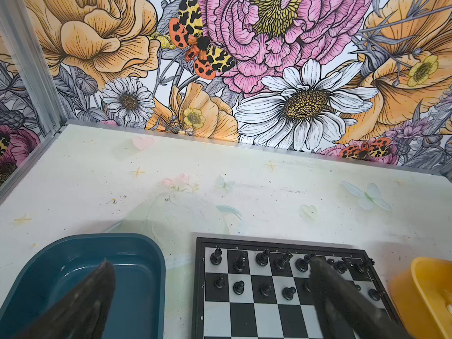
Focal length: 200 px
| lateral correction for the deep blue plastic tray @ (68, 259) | left |
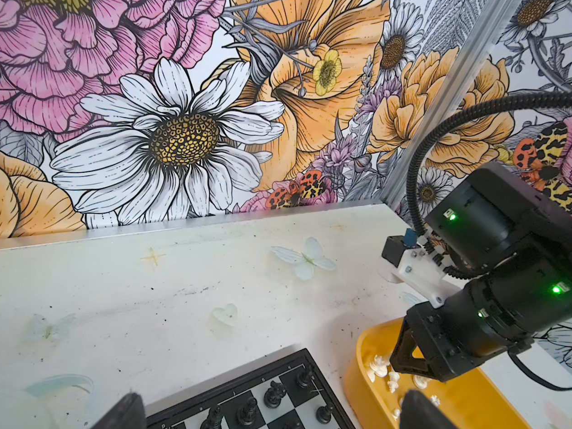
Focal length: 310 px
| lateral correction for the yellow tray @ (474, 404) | right |
